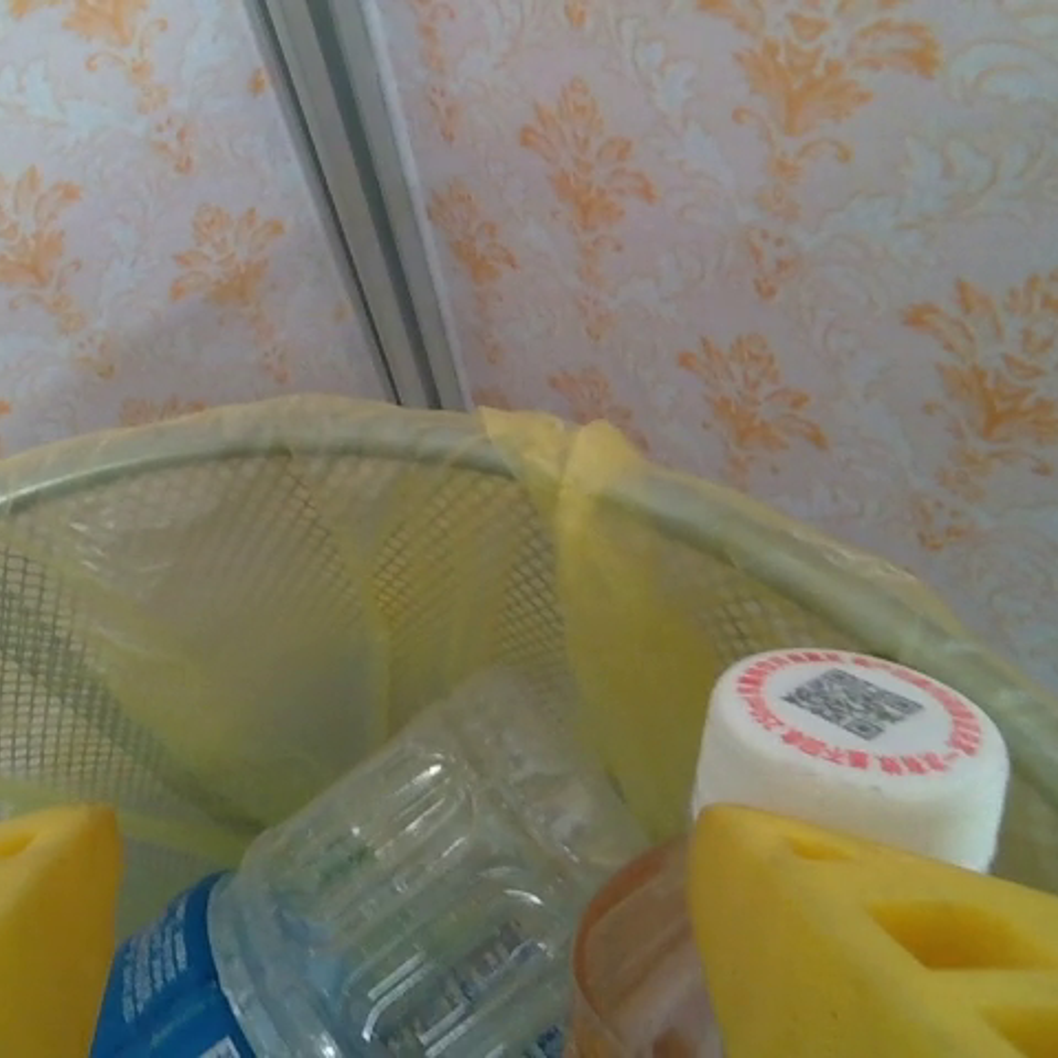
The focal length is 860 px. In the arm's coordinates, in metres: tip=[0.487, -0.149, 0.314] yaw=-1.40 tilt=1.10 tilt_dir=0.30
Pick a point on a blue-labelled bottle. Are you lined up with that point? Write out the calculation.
Blue-labelled bottle: pixel (397, 904)
Spot straight below the gripper: (500, 948)
Error right in the image ~ -0.017 m
Error up in the image ~ 0.008 m
Image right, in the arm's axes = (cos(yaw), sin(yaw)) = (cos(-1.40), sin(-1.40)) = (0.170, -0.985)
Image up, in the arm's axes = (-sin(yaw), cos(yaw)) = (0.985, 0.170)
Move = error right * image right + error up * image up = -0.017 * (0.170, -0.985) + 0.008 * (0.985, 0.170) = (0.005, 0.018) m
Target = tip + move = (0.487, -0.149) + (0.005, 0.018) = (0.492, -0.131) m
Length of the move = sqrt(0.005**2 + 0.018**2) = 0.019 m
Lined up (within 0.02 m)? 0.019 < 0.02, so yes
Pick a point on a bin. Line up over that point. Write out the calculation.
Bin: pixel (245, 441)
Spot straight below the gripper: (500, 948)
Error right in the image ~ -0.031 m
Error up in the image ~ 0.072 m
Image right, in the arm's axes = (cos(yaw), sin(yaw)) = (cos(-1.40), sin(-1.40)) = (0.170, -0.985)
Image up, in the arm's axes = (-sin(yaw), cos(yaw)) = (0.985, 0.170)
Move = error right * image right + error up * image up = -0.031 * (0.170, -0.985) + 0.072 * (0.985, 0.170) = (0.066, 0.043) m
Target = tip + move = (0.487, -0.149) + (0.066, 0.043) = (0.553, -0.106) m
Length of the move = sqrt(0.066**2 + 0.043**2) = 0.079 m
Already lined up (within 0.02 m)? 0.079 >= 0.02, so no
